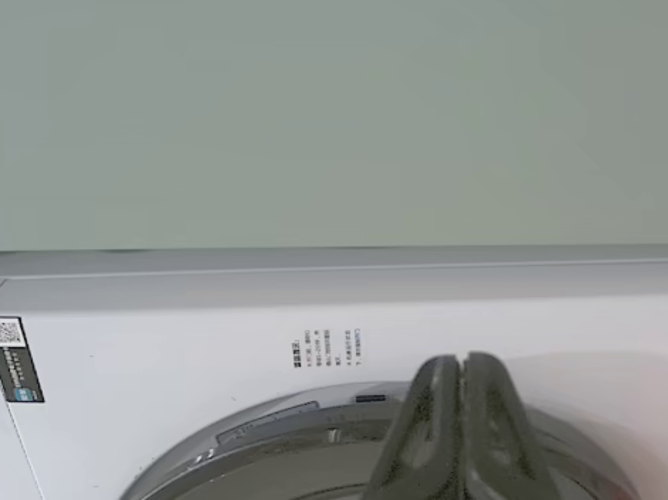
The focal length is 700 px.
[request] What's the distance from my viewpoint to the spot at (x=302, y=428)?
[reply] 19.3 inches.
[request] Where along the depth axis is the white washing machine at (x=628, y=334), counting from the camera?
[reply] 19.2 inches.
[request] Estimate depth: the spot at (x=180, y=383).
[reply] 20.2 inches.
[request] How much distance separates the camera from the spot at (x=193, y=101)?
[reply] 17.7 inches.
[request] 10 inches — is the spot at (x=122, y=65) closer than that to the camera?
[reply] Nope.
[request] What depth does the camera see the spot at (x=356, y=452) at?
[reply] 19.7 inches.
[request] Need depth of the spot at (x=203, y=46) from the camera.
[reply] 17.2 inches.
